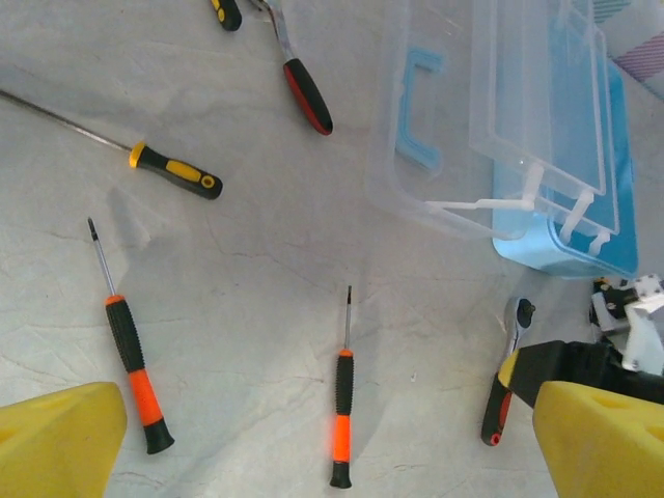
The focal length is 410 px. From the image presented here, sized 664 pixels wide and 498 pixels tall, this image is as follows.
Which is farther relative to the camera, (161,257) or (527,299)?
(527,299)

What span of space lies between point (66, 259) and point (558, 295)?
481 millimetres

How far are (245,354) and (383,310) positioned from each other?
12.3 centimetres

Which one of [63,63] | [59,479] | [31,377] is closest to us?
[59,479]

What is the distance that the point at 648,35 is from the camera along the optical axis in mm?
638

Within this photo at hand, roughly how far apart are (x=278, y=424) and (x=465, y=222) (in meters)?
0.218

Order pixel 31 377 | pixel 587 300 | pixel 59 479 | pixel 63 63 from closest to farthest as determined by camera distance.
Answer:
pixel 59 479 < pixel 31 377 < pixel 63 63 < pixel 587 300

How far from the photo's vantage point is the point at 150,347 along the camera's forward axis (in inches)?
9.95

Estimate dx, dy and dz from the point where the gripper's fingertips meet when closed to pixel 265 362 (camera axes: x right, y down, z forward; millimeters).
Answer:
(-44, 44, 193)

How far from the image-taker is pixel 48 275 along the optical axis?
233mm

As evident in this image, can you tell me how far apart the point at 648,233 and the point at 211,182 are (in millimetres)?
649

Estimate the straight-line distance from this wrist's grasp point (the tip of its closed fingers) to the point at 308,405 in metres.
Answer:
0.218

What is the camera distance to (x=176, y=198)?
27.7cm

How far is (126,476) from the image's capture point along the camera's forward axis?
0.767ft

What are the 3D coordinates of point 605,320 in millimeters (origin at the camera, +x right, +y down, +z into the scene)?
(229, 57, 330)

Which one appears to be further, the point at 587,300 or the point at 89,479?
the point at 587,300

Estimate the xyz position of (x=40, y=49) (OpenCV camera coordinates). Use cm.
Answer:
(-17.9, -12.6, 25.2)

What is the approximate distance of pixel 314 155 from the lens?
1.110ft

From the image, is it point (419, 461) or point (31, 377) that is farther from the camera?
point (419, 461)

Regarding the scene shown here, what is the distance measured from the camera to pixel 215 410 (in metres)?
0.264

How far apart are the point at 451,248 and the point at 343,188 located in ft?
0.422

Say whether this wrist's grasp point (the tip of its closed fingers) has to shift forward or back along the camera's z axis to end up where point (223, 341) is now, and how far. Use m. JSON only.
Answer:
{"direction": "forward", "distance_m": 0.182}

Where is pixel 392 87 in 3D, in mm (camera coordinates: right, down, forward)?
(65, -158, 393)

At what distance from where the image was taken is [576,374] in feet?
1.011

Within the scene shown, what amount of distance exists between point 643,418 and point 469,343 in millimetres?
329

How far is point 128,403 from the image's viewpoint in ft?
0.790

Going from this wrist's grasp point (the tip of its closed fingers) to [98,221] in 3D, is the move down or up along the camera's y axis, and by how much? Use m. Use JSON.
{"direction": "up", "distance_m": 0.053}
